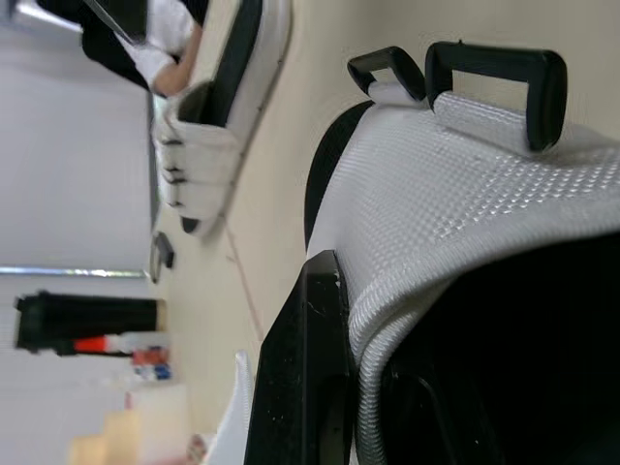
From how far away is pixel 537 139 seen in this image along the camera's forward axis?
58mm

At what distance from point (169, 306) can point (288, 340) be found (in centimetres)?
54.3

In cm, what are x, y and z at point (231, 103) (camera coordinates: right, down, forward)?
(-6.6, -10.8, 31.6)

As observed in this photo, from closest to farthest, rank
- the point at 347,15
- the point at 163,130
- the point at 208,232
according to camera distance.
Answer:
1. the point at 347,15
2. the point at 163,130
3. the point at 208,232

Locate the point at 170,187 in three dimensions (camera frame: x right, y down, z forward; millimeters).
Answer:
(-127, -41, 346)

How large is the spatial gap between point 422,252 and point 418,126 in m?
0.040

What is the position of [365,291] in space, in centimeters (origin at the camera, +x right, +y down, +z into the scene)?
(0.9, 0.9, 6.2)

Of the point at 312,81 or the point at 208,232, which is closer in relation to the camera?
the point at 312,81

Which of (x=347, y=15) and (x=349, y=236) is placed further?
(x=347, y=15)

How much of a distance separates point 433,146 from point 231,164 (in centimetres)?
28.7

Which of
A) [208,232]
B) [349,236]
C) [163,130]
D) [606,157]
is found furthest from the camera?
[208,232]

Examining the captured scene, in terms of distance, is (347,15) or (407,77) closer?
(407,77)

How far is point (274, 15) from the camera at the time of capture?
0.281m

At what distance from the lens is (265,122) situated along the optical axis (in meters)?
0.314

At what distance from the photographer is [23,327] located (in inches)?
18.41

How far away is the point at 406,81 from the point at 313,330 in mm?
64

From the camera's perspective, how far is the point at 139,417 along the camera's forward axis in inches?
14.98

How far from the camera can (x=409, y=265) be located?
2.25 inches

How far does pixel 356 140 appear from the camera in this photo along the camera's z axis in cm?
10.9

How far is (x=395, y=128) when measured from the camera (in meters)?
0.093

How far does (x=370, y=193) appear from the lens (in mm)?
85

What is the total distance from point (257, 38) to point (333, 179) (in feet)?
0.719

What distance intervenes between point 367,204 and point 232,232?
0.283 meters
